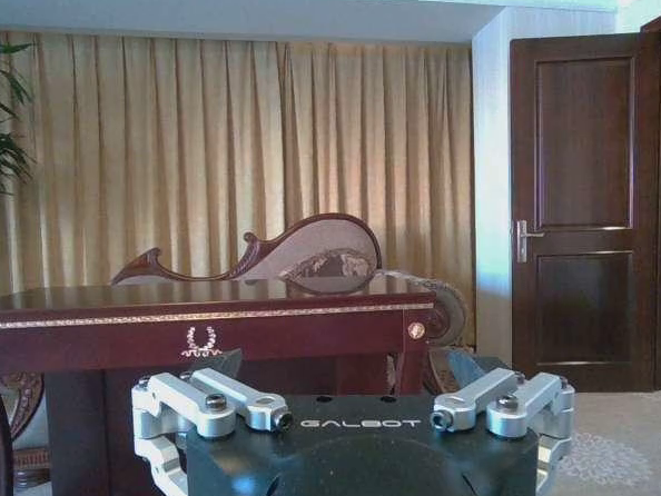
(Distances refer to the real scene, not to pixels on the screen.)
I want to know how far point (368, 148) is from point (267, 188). roughly 83 cm
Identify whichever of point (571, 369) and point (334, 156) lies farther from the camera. point (334, 156)
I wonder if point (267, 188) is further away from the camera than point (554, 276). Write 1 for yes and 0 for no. 1
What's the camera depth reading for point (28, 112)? roughly 291 cm
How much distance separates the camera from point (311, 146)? roughly 325 cm
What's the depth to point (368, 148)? roughly 332 cm
